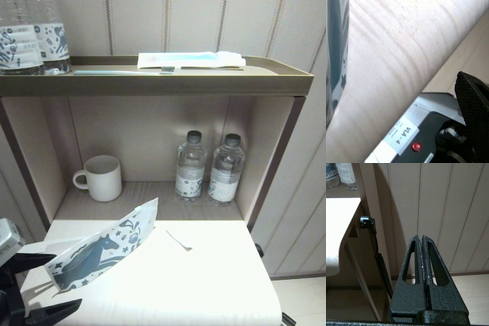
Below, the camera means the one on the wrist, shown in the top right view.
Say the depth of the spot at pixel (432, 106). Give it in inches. I'd estimate 30.6 in.
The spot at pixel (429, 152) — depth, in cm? I'd estimate 72.1 cm.
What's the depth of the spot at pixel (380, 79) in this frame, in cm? It's roughly 20.4 cm from the lens.
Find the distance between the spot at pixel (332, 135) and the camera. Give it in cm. Somewhere near 17.4 cm.
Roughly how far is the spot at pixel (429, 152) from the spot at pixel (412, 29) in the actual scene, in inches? Estimated: 22.0 in.
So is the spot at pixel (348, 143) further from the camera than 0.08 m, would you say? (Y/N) Y
